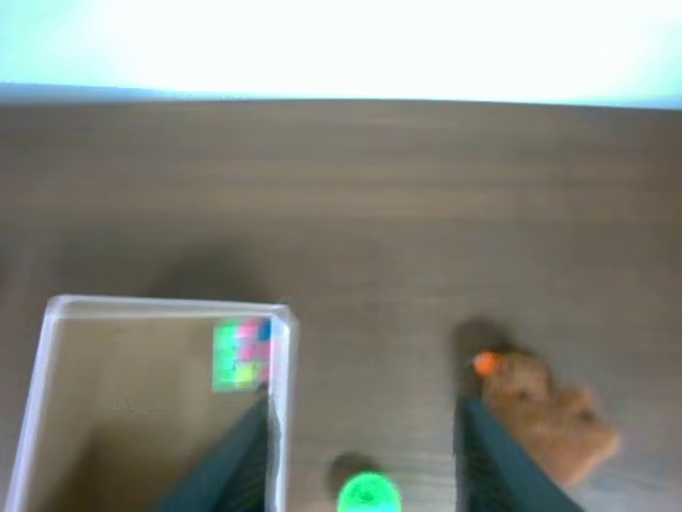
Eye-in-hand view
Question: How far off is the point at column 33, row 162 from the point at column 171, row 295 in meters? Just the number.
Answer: 0.233

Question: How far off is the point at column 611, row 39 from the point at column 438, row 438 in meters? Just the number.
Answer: 0.445

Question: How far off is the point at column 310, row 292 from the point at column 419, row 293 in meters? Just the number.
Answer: 0.115

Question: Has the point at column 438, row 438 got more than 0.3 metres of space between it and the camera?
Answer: yes

